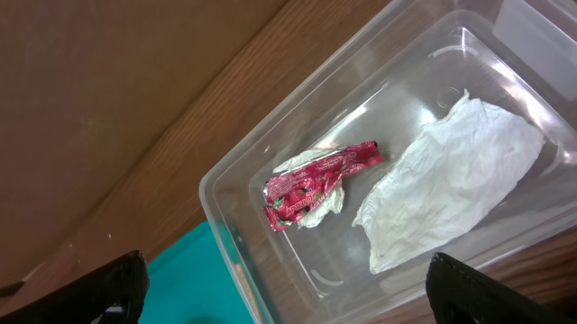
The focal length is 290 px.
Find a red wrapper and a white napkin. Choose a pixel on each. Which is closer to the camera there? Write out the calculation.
Red wrapper: pixel (297, 189), depth ~ 31.5 cm
White napkin: pixel (471, 154), depth ~ 26.2 cm
Comparison: 26.2 < 31.5
Closer to the camera: white napkin
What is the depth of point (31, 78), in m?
0.322
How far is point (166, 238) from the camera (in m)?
0.496
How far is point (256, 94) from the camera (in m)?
0.415
